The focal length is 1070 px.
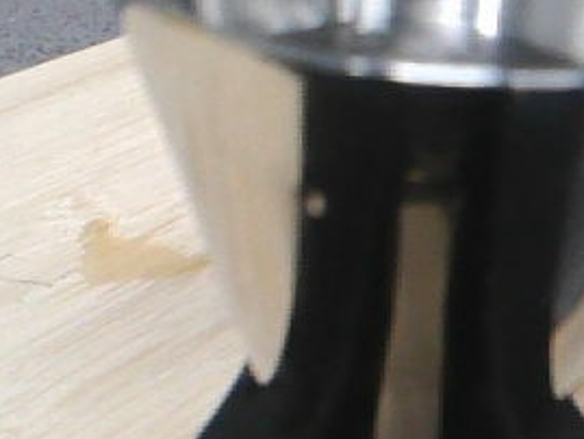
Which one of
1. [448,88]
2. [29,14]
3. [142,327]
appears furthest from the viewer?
[29,14]

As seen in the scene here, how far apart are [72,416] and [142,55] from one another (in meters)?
0.153

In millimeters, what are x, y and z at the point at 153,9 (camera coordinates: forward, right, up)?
(64, -8, 12)

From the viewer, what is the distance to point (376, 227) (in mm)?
62

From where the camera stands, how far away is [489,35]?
4.16 inches

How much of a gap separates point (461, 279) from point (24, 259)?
0.196 metres

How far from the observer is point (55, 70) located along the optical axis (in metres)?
0.310

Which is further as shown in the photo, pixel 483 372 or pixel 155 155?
pixel 155 155

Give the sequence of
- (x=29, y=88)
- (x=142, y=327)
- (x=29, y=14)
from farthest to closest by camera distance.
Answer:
(x=29, y=14), (x=29, y=88), (x=142, y=327)

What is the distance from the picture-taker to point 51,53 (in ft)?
1.160

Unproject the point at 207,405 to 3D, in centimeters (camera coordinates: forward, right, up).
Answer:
(21.6, -1.6, -3.6)

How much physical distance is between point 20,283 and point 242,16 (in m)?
0.160

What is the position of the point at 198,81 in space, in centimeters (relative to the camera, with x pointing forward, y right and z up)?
(6.3, -0.5, 0.8)

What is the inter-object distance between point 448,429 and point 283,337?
1.3 centimetres

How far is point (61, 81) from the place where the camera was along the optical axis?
0.305m

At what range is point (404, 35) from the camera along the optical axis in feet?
0.329

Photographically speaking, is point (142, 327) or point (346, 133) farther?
point (142, 327)

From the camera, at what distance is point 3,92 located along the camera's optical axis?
0.983ft

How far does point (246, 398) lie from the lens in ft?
0.297

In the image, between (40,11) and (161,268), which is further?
(40,11)

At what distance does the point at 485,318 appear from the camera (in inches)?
2.62

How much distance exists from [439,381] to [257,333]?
0.047ft

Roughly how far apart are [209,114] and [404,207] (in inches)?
0.52
